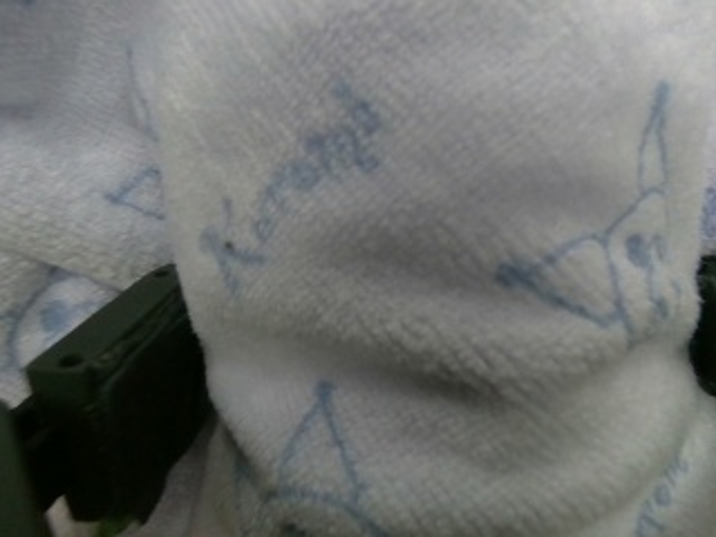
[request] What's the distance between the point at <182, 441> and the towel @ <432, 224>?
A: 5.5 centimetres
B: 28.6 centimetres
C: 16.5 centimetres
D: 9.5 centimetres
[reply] A
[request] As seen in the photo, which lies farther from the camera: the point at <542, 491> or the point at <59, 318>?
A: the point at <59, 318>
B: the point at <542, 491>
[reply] A
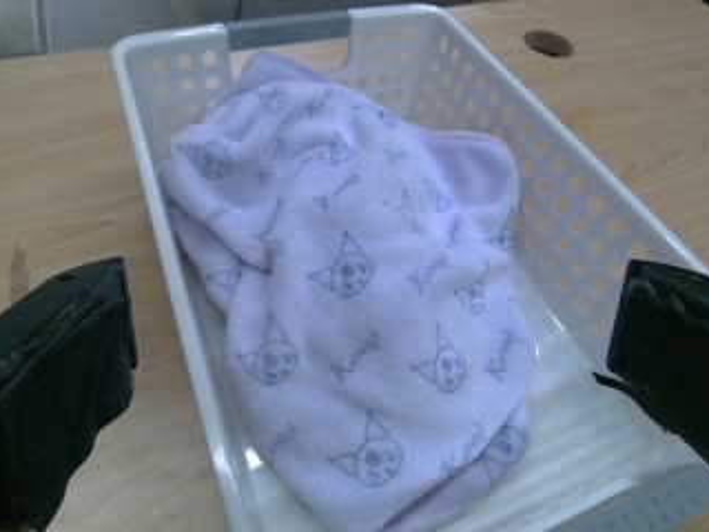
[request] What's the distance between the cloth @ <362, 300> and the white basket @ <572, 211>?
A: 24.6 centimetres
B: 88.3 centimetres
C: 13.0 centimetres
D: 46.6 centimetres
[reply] C
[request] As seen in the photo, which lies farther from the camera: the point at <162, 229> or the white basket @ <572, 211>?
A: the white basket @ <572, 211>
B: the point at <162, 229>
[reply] A
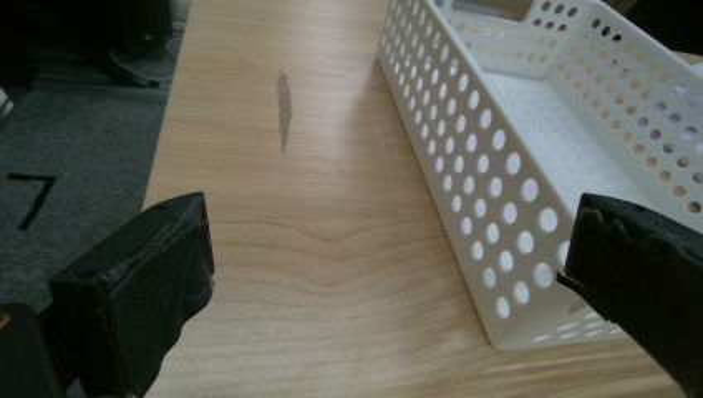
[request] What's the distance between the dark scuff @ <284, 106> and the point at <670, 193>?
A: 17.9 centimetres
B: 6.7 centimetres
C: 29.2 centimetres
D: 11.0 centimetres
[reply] C
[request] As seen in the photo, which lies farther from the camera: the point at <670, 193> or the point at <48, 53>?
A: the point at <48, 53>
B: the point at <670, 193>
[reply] A
